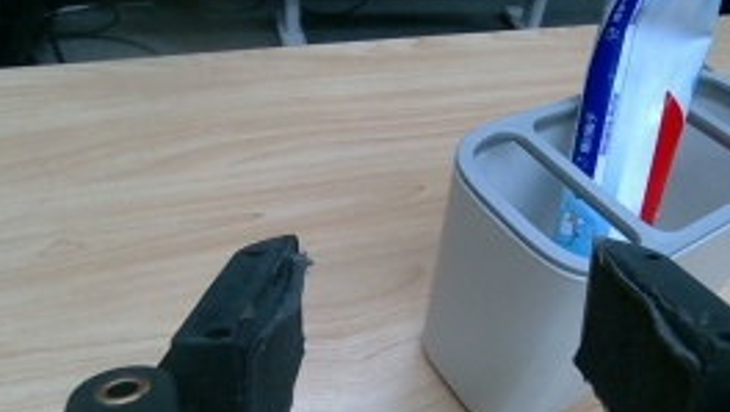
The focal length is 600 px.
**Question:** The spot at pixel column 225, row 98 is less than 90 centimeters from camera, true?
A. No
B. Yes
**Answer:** B. Yes

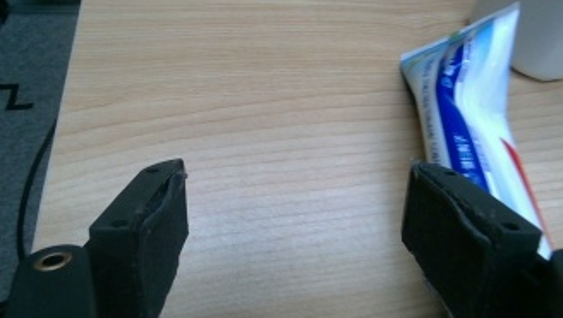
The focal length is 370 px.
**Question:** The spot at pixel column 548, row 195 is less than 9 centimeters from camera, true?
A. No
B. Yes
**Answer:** A. No

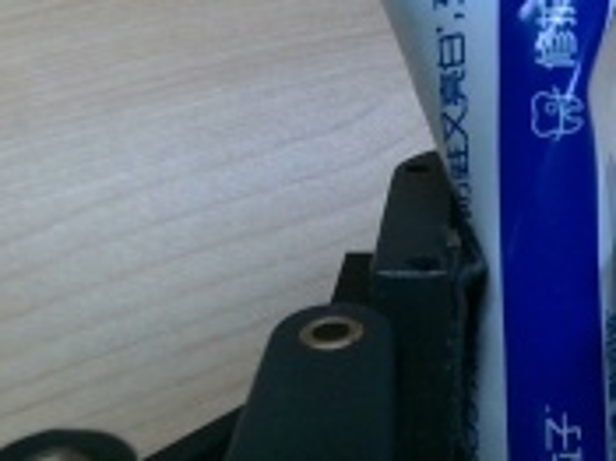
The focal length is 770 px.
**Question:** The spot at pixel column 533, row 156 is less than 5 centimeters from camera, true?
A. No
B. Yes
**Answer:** A. No

